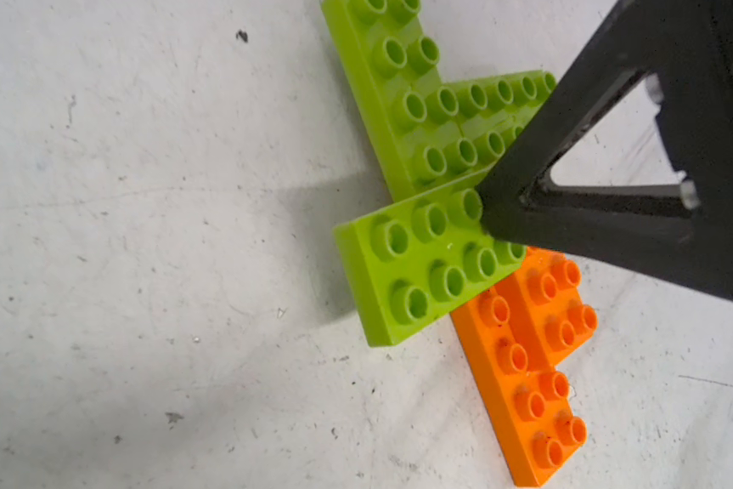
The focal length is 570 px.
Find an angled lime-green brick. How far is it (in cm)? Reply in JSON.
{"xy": [420, 253], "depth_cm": 15.3}
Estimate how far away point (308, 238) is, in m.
0.163
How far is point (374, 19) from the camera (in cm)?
17.1
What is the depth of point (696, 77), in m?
0.106
